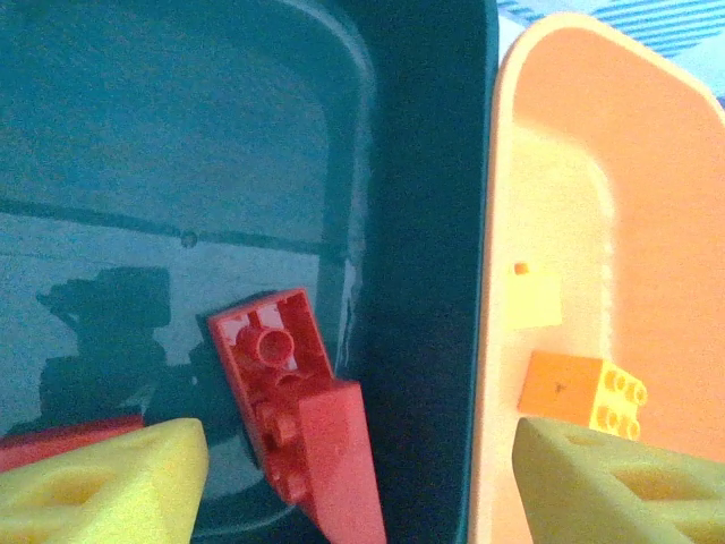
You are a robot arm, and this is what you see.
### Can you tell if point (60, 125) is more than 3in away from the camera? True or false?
True

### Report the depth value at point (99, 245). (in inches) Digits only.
6

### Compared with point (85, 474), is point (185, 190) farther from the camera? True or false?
True

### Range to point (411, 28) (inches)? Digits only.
7

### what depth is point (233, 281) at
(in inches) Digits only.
7

